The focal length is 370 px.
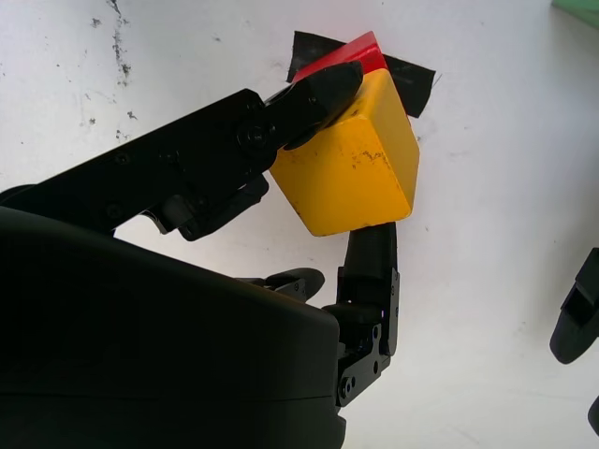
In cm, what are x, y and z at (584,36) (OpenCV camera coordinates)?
(15.0, -10.2, 19.7)

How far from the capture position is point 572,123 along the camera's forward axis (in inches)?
8.80

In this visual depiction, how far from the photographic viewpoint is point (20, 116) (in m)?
0.258

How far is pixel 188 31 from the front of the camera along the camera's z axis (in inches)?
8.49

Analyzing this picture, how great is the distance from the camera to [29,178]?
28.8cm

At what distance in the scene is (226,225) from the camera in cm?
29.8

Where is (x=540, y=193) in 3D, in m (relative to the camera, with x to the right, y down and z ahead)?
(0.161, -0.022, 0.253)

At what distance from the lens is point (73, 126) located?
0.847ft

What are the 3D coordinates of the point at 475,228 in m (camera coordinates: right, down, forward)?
(0.127, 0.002, 0.275)

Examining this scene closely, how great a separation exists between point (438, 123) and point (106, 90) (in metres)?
0.217

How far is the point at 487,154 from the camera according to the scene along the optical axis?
241 mm

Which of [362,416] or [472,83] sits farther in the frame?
[362,416]

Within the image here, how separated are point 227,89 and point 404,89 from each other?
11.0 cm

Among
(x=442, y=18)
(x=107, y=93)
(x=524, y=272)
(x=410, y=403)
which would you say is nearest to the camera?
(x=442, y=18)

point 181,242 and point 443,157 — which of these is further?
point 181,242

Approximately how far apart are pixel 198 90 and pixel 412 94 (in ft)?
0.441

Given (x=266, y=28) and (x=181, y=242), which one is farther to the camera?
(x=181, y=242)

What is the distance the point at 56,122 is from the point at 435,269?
1.007 feet

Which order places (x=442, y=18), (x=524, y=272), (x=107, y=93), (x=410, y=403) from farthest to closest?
(x=410, y=403) > (x=524, y=272) > (x=107, y=93) > (x=442, y=18)

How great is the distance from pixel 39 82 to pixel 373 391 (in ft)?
1.370

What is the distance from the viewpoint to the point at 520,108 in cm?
22.2

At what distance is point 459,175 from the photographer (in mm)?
252
